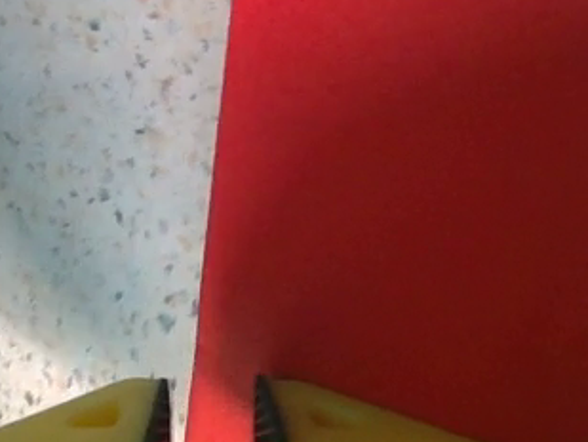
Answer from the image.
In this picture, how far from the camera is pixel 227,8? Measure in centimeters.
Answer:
10.5
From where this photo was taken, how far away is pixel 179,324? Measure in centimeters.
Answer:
13.2
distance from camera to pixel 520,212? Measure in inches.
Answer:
3.0
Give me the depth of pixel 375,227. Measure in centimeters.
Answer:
8.5
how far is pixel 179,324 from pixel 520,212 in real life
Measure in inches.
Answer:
2.9
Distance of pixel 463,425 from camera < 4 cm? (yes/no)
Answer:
No
